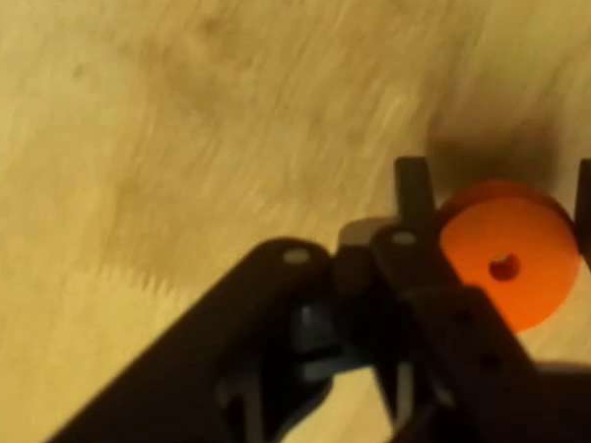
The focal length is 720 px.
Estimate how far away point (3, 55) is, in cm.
17.9
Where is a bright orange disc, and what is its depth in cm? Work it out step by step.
Location: (507, 241)
Edges: (460, 194), (566, 297)
Size in pixels = sqrt((566 - 460)**2 + (297 - 194)**2) = 148 px
True size ~ 3.4 cm
Depth = focal length * true size / size in pixels = 720 * 3.4 / 148 = 16.5 cm
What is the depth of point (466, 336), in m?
0.093
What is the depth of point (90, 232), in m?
0.193
